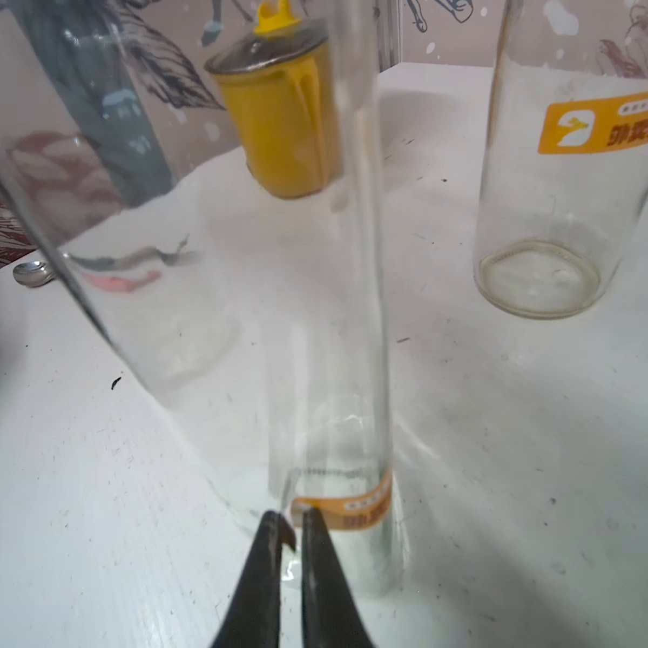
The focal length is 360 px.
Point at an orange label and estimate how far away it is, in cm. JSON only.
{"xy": [623, 122], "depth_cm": 14.2}
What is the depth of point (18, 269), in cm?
41.7
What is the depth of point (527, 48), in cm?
14.7
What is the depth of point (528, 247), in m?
0.192
